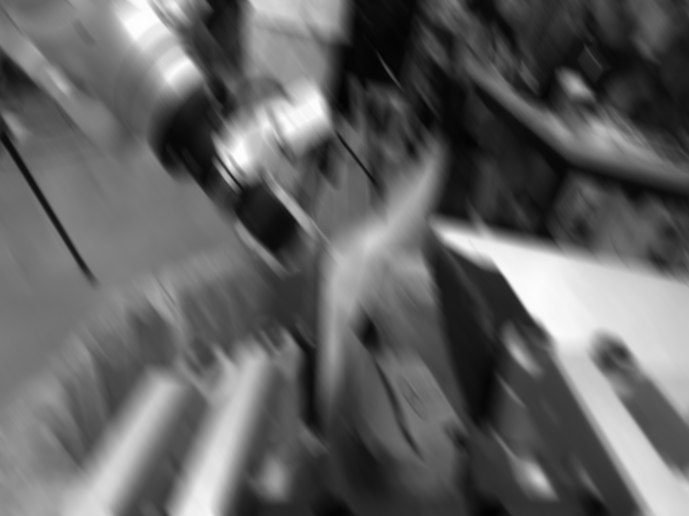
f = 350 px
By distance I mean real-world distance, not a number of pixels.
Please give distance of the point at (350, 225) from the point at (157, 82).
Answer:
The distance is about 175.3cm.
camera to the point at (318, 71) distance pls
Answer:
It's about 98.6cm away.
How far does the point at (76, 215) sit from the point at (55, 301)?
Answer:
The distance is about 50.6cm.
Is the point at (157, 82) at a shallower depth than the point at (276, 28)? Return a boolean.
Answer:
true
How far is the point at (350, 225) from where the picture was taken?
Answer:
Roughly 198.0cm from the viewpoint.
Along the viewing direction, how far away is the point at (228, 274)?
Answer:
Around 24.0cm.
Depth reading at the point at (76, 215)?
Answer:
Somewhere near 166.3cm.
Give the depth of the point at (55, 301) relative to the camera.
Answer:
It's about 129.3cm away.
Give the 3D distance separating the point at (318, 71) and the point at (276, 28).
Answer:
About 13.9cm.
